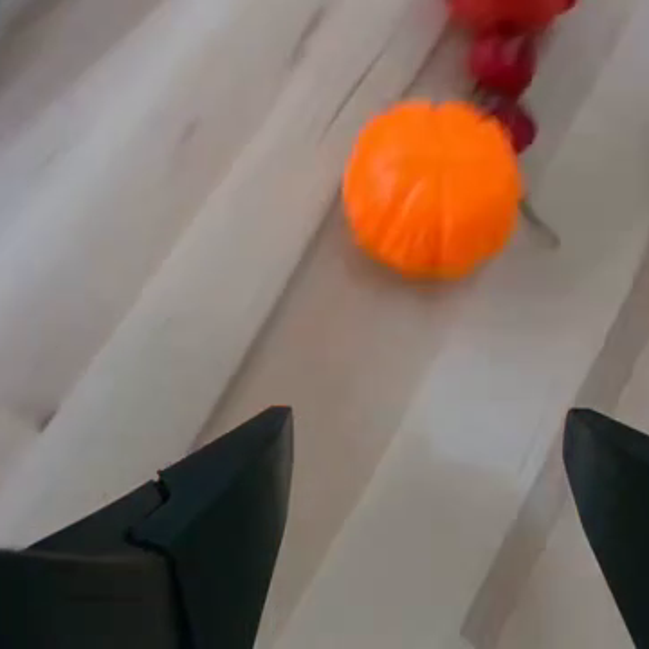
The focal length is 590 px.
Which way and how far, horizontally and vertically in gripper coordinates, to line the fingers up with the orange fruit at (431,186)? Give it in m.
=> right by 0.004 / up by 0.038
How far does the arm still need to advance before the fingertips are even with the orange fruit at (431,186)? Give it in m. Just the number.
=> 0.061
